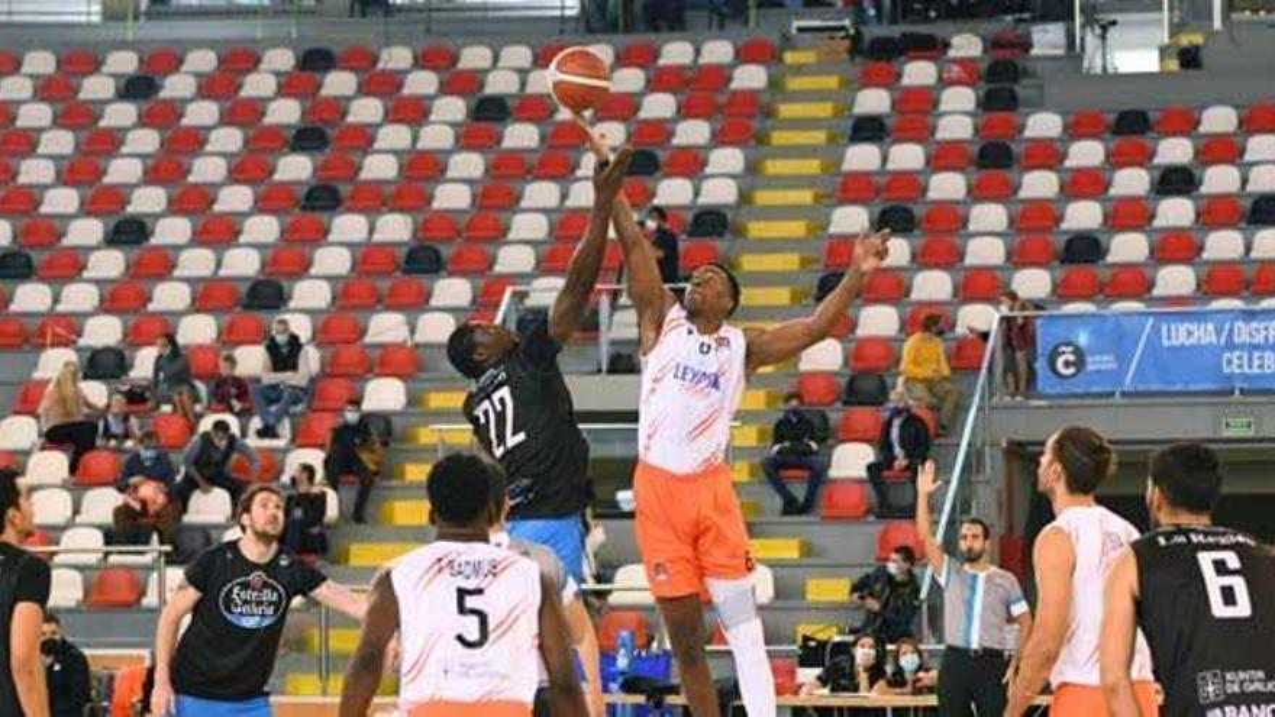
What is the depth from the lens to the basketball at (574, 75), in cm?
1239.1
